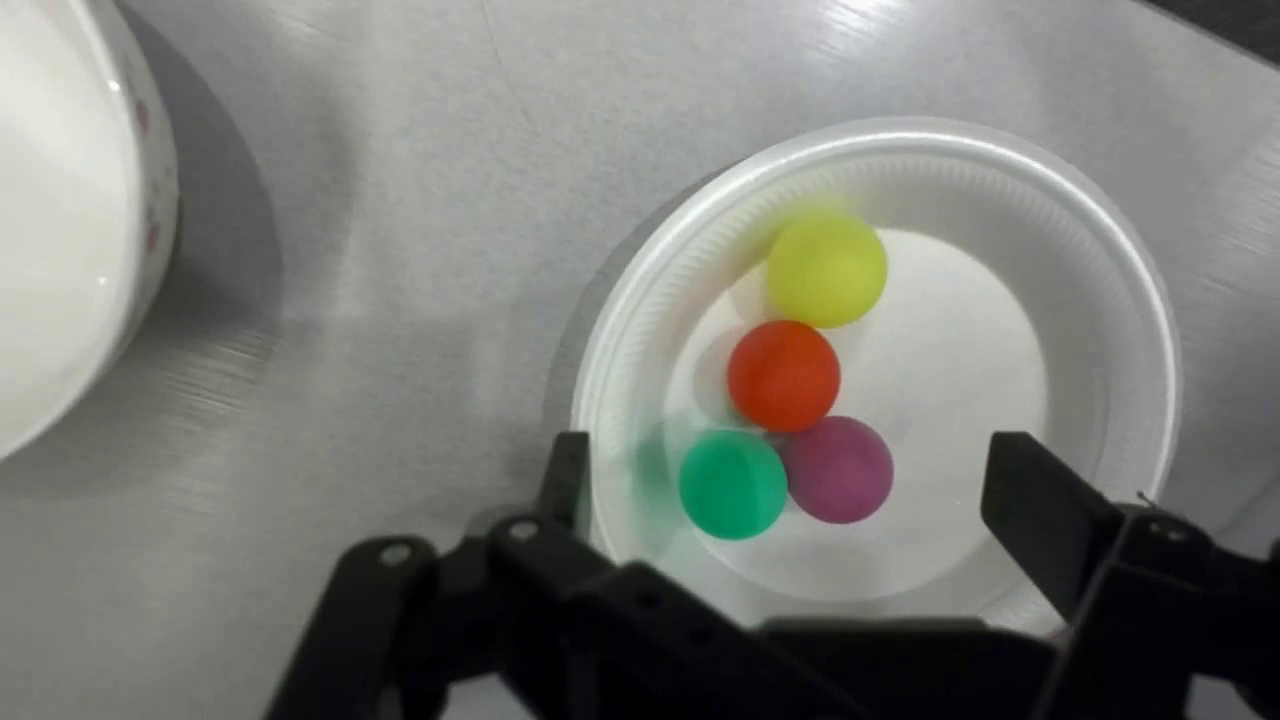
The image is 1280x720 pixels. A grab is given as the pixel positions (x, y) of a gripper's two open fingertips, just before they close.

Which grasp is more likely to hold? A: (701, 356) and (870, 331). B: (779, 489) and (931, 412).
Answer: A

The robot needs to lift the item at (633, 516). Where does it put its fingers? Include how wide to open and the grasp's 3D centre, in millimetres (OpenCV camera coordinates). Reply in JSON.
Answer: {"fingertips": [[853, 86], [864, 337]], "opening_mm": 88, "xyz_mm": [76, -51, 258]}

